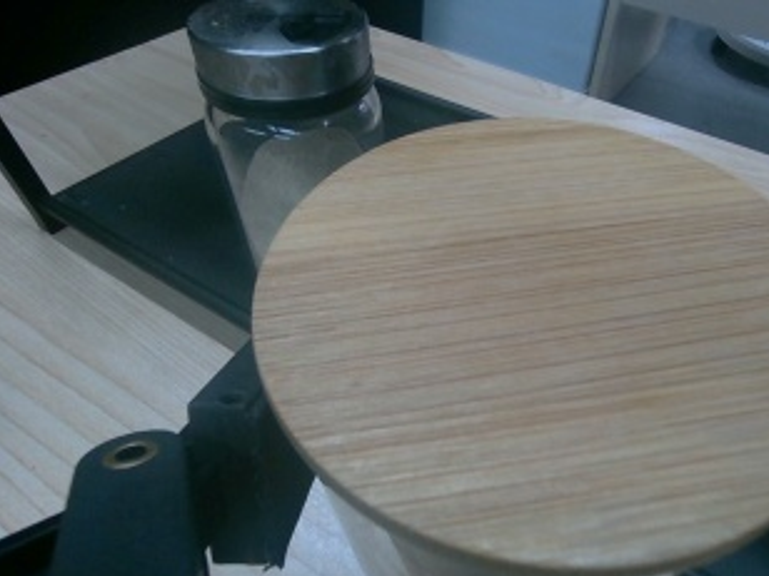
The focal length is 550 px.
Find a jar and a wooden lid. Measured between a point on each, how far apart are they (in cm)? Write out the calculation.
Jar: pixel (283, 56), depth ≈ 14.3 cm
Wooden lid: pixel (558, 350), depth ≈ 6.8 cm
Difference across the image ≈ 9.3 cm
Depth difference = 14.3 - 6.8 = 7.5 cm
Distance = √(difference across the image² + depth difference²) = √(9.3² + 7.5²) = 11.9 cm
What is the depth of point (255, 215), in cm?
18.3
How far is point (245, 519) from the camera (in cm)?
7.7
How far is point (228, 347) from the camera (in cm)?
21.4
